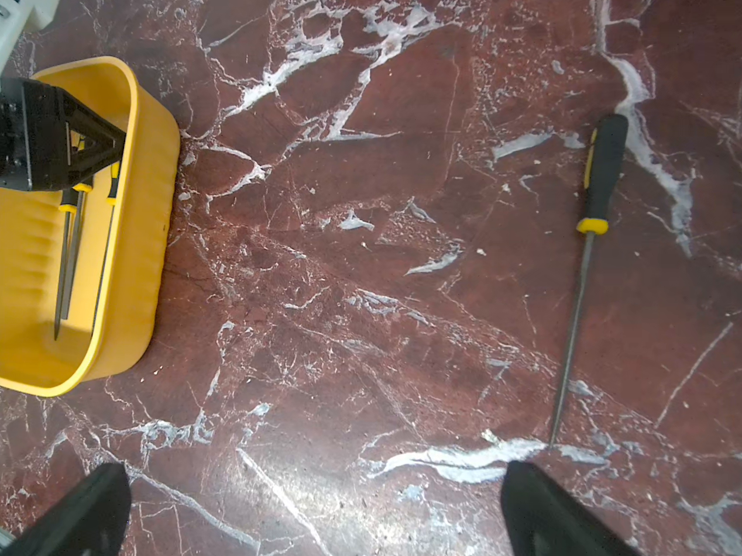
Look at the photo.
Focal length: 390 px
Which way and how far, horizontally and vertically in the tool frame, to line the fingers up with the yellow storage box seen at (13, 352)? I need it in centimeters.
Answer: 26.5 to the left and 13.4 down
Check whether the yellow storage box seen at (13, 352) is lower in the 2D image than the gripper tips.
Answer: no
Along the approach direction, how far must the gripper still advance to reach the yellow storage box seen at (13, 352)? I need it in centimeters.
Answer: 20.9
